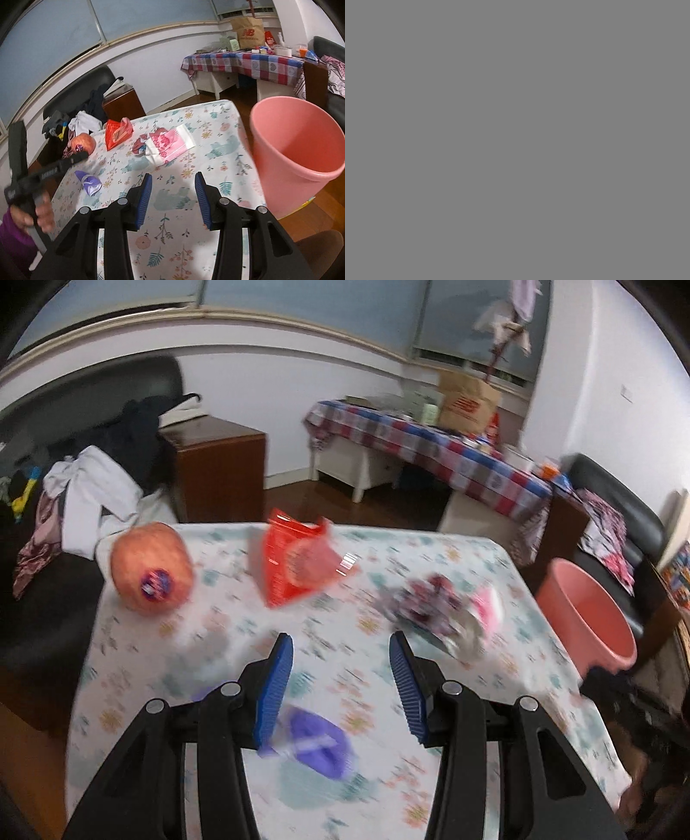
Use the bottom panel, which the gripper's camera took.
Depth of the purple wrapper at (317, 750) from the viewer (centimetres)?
Its depth is about 12.5 cm.

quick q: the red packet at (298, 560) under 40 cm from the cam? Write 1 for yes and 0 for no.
1

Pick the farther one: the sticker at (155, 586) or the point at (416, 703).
It's the sticker at (155, 586).

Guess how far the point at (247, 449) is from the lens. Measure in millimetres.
Approximately 428 mm.

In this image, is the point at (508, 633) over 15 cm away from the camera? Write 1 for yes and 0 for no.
1

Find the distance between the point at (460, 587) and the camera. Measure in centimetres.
Estimated at 29.7 cm.

